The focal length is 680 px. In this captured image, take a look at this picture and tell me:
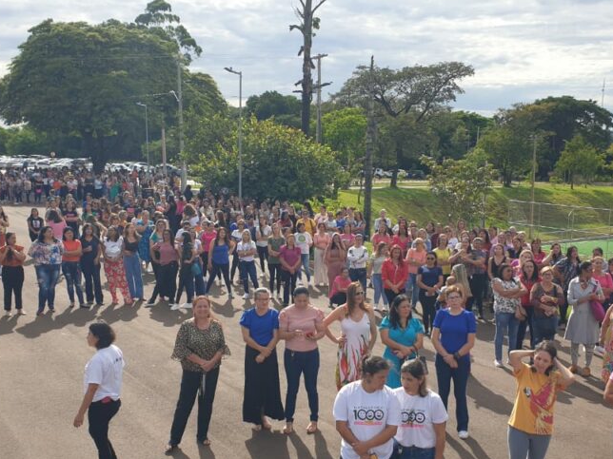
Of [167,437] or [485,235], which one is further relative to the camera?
[485,235]

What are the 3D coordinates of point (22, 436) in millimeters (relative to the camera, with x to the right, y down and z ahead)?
(-3241, 2365, 7617)

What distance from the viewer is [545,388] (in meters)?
5.69

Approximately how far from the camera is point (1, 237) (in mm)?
14220

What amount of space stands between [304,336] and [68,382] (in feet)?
12.8

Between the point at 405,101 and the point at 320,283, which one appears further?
the point at 405,101

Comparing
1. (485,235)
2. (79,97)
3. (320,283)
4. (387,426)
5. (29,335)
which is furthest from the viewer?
(79,97)

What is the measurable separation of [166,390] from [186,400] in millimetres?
2084

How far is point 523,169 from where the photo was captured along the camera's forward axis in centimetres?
5488

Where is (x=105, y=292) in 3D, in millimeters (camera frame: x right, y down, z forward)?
(-4640, 1452, 15604)

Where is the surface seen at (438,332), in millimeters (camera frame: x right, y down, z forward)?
(1467, 1146, 7518)

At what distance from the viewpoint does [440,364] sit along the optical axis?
25.1 feet

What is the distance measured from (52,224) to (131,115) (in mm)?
39063

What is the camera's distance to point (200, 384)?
24.1 feet

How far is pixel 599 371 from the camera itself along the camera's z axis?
1051 centimetres

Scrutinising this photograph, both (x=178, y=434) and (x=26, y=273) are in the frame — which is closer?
(x=178, y=434)

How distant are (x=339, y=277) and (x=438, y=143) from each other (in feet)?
155

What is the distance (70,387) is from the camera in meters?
9.27

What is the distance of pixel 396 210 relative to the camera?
140ft

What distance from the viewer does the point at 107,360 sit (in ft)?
20.6

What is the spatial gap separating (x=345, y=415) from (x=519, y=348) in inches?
261

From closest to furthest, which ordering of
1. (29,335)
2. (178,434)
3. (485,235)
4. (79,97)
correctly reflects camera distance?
1. (178,434)
2. (29,335)
3. (485,235)
4. (79,97)

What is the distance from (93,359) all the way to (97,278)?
8.35 m
